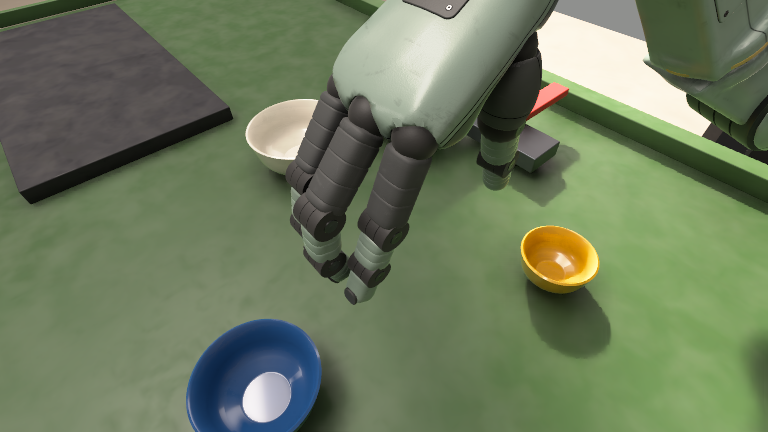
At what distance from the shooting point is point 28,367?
398 millimetres

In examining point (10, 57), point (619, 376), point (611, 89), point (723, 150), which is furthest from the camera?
point (611, 89)

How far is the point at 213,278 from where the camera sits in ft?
1.53

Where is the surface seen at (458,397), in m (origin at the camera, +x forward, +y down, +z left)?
(0.374, 0.167, -0.069)

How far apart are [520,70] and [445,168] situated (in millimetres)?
395

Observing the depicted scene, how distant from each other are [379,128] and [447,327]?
28.8 cm

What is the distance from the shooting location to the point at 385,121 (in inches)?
7.14

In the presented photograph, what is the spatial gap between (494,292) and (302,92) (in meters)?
0.50

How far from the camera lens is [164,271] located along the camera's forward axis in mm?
473

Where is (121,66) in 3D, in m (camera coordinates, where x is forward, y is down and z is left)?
(0.757, -0.279, 0.489)

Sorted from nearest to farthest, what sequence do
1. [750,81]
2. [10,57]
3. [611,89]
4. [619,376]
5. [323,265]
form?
[323,265]
[750,81]
[619,376]
[10,57]
[611,89]

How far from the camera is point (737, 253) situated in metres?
0.48

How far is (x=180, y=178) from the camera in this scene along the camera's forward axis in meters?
0.58

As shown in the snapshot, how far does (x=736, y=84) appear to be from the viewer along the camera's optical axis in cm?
31.9

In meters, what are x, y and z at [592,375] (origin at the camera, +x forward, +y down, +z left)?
(0.386, 0.151, -0.198)

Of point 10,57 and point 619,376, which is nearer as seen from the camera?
point 619,376

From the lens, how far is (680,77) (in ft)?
1.08

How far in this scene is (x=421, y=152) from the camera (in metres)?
0.18

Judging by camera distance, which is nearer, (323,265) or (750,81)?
(323,265)

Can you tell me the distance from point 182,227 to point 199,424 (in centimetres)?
27.4

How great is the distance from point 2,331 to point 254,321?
0.29 metres

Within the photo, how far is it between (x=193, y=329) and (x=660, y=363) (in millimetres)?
467
